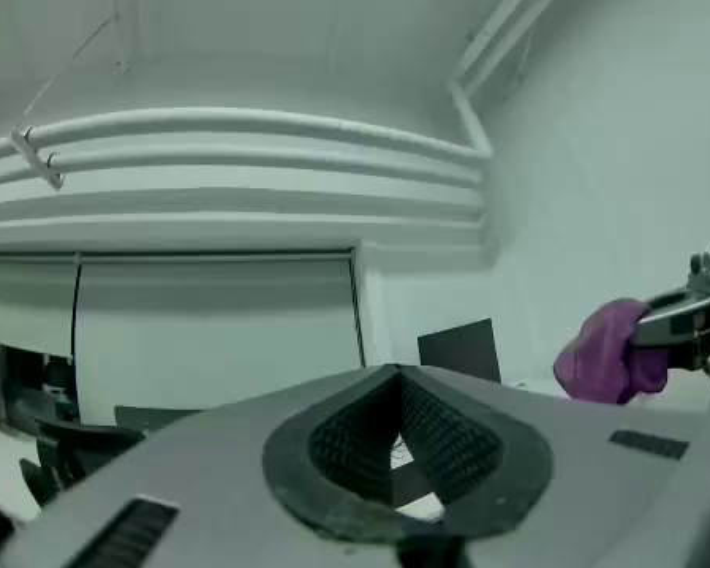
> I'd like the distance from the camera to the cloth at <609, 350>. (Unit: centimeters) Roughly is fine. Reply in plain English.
The estimated depth of the cloth at <609, 350> from the camera is 15 cm.
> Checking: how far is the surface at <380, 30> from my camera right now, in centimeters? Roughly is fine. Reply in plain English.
From the lens, the surface at <380, 30> is about 124 cm away.
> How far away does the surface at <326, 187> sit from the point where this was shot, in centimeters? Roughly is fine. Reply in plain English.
Looking through the camera, the surface at <326, 187> is about 126 cm away.
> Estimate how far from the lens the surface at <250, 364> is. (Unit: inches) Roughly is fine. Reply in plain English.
The estimated depth of the surface at <250, 364> from the camera is 50 in.
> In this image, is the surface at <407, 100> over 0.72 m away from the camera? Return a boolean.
True
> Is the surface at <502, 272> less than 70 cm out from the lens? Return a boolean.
False
